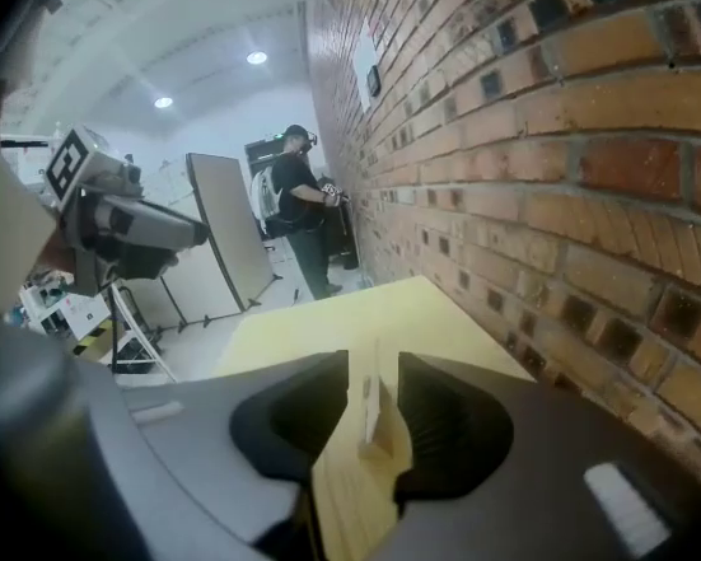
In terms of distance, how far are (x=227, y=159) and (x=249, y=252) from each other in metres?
1.216

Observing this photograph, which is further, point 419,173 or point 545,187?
point 419,173

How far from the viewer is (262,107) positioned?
144.89 inches

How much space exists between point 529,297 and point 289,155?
1.579m

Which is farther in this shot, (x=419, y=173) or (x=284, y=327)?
(x=284, y=327)

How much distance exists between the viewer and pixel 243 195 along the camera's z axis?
228.1cm

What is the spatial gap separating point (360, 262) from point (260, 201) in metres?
1.404

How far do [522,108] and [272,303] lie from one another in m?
2.385

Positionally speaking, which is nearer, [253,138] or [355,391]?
[355,391]

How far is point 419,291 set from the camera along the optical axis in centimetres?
52.5

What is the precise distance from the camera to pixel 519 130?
0.465 feet

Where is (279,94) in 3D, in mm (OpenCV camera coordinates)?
(-2068, -4843, 3637)

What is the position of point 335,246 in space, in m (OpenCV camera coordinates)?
(-0.229, -0.502, 2.782)

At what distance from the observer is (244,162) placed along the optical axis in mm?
4240

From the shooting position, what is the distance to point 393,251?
887 millimetres

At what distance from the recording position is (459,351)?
320 millimetres

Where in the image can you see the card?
(370, 411)

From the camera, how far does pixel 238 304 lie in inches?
80.18

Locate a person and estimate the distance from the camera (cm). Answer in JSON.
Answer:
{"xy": [298, 215], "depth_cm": 138.4}
